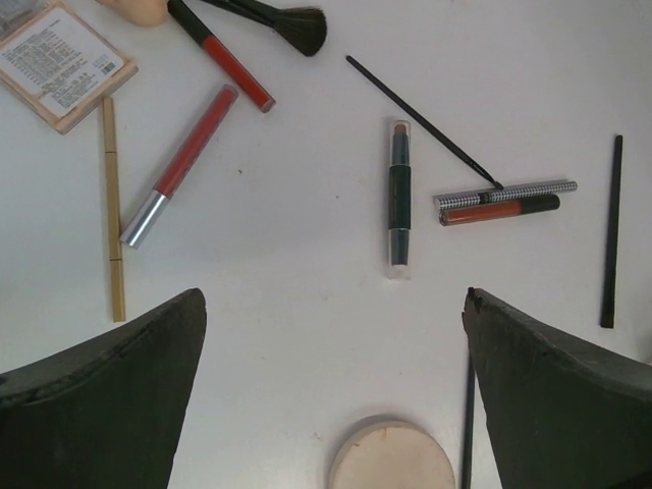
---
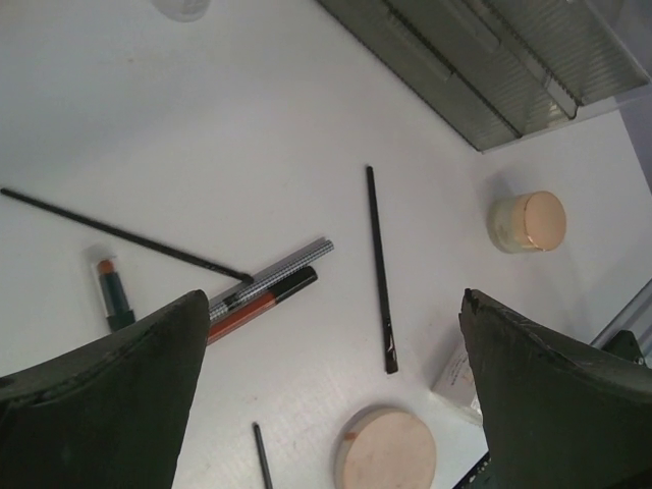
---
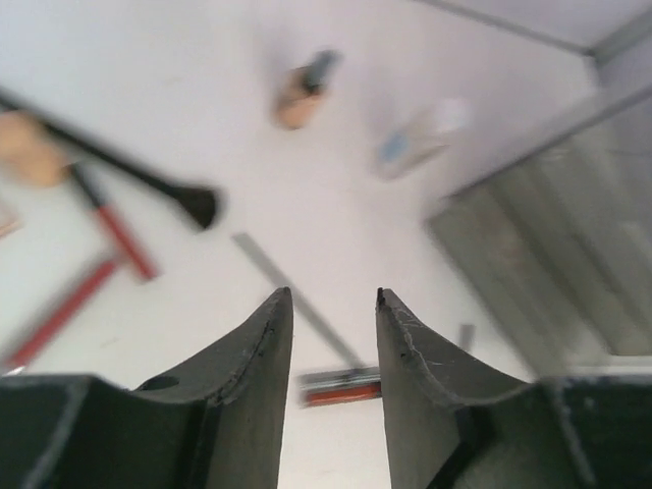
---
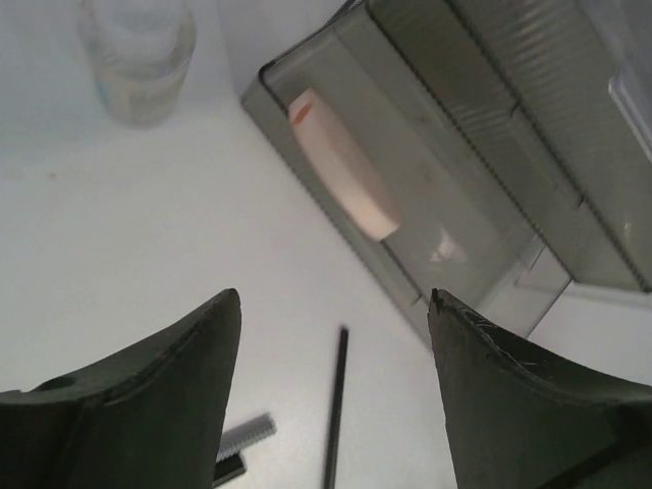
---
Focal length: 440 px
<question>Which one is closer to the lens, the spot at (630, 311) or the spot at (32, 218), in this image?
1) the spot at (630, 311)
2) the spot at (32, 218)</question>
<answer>2) the spot at (32, 218)</answer>
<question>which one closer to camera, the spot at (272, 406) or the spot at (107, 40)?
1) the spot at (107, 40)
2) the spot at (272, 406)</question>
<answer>1) the spot at (107, 40)</answer>
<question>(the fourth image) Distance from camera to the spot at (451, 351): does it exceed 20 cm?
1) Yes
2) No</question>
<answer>2) No</answer>
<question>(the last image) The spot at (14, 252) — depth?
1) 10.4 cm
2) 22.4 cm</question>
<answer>2) 22.4 cm</answer>
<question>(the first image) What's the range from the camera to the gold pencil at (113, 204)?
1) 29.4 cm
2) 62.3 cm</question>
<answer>1) 29.4 cm</answer>
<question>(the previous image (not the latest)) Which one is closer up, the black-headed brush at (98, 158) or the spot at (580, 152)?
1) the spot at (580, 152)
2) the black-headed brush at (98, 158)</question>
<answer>2) the black-headed brush at (98, 158)</answer>
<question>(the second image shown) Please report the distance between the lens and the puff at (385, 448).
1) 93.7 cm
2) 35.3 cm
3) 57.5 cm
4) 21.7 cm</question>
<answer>2) 35.3 cm</answer>
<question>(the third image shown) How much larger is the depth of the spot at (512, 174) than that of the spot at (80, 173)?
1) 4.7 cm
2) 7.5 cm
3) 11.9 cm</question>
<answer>2) 7.5 cm</answer>
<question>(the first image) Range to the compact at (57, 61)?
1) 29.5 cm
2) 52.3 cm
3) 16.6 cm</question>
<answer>1) 29.5 cm</answer>
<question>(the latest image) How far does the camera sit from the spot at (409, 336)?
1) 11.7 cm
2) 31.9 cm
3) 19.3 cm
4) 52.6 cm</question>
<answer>2) 31.9 cm</answer>
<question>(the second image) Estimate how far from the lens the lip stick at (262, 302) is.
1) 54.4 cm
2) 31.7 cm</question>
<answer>2) 31.7 cm</answer>
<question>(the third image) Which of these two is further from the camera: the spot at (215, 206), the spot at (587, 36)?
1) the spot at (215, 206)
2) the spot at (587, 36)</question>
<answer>2) the spot at (587, 36)</answer>
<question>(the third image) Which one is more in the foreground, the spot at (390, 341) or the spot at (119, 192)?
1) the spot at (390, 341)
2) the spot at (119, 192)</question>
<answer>1) the spot at (390, 341)</answer>
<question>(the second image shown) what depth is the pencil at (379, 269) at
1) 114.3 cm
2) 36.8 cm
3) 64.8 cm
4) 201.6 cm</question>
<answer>2) 36.8 cm</answer>
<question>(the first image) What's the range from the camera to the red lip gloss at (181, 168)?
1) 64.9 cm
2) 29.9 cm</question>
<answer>2) 29.9 cm</answer>
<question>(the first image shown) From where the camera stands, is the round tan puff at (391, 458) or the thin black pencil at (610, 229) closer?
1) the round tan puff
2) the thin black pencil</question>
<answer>1) the round tan puff</answer>
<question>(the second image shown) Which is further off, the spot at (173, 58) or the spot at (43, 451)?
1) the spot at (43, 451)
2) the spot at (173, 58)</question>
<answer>2) the spot at (173, 58)</answer>
